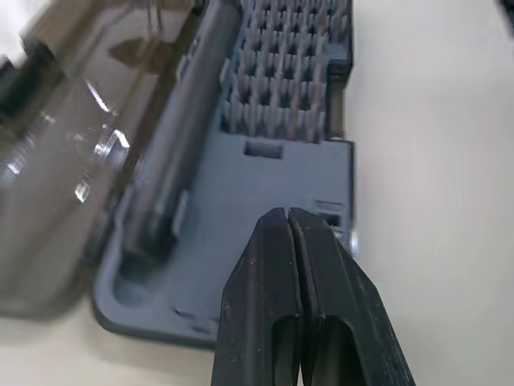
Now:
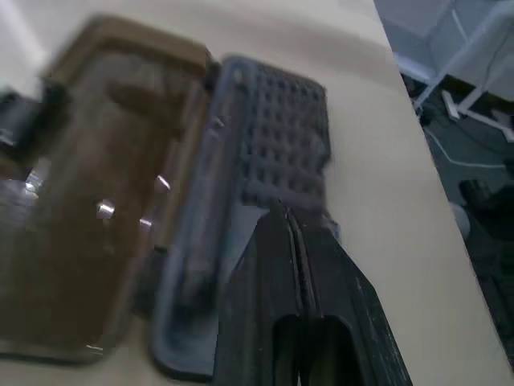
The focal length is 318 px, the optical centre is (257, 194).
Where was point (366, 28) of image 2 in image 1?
out of view
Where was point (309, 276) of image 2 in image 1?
on the gripper
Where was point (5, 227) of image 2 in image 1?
out of view
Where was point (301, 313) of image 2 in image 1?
on the gripper
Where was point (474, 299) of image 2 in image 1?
out of view
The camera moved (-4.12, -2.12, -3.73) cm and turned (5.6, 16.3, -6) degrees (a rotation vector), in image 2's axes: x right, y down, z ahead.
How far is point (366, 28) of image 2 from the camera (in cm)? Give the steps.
In image 1: out of view, so can't triangulate
Estimated depth ≈ 37.4 cm
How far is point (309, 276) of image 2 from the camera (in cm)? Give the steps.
In image 1: it moves with the camera, so can't triangulate
Estimated depth ≈ 6.3 cm
